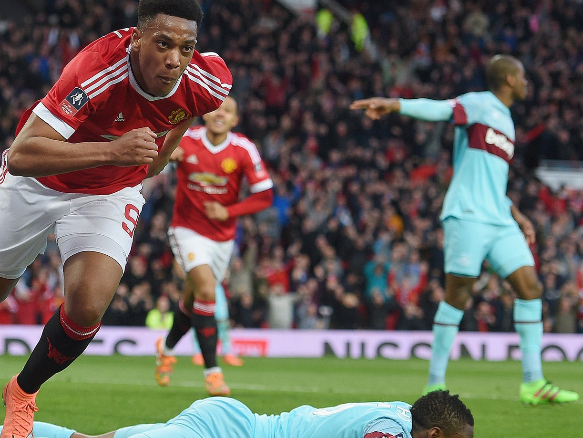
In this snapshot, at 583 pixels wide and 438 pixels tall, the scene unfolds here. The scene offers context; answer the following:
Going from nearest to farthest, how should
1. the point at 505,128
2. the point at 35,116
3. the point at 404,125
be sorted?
the point at 35,116
the point at 505,128
the point at 404,125

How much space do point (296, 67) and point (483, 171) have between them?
14008 mm

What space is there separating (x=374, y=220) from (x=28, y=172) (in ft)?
50.3

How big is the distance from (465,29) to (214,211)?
1731cm

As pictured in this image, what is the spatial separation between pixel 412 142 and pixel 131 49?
18.6m

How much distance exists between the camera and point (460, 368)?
577 inches

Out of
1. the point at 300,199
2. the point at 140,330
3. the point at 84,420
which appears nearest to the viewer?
the point at 84,420

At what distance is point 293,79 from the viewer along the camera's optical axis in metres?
22.7

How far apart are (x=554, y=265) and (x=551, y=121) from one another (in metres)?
4.99

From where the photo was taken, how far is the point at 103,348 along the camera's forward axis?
635 inches

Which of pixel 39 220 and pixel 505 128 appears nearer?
pixel 39 220

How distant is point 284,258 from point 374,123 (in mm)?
5063

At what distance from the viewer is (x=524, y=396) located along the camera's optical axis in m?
8.96

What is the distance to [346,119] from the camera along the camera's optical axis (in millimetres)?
22594

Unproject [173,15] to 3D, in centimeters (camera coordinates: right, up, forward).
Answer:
(-47, 81, 443)

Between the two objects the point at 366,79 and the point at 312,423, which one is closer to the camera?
the point at 312,423

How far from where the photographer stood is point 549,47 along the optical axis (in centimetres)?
2591

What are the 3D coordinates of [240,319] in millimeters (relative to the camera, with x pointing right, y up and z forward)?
(-793, -1540, 17308)

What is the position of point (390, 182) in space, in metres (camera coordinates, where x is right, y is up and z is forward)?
(1.83, 0.67, 21.03)

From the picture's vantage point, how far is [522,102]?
24.4 m

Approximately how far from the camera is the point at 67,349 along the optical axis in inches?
180

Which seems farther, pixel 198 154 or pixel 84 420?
pixel 198 154

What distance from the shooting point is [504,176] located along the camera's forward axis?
909cm
